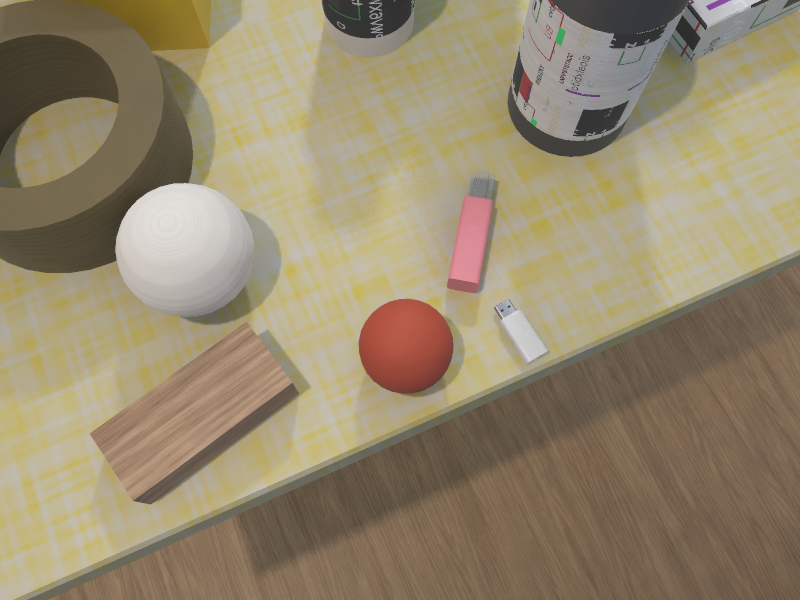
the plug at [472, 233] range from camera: 33.6 cm
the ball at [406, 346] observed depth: 29.3 cm
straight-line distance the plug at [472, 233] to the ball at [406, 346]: 7.2 cm
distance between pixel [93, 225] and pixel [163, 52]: 12.0 cm
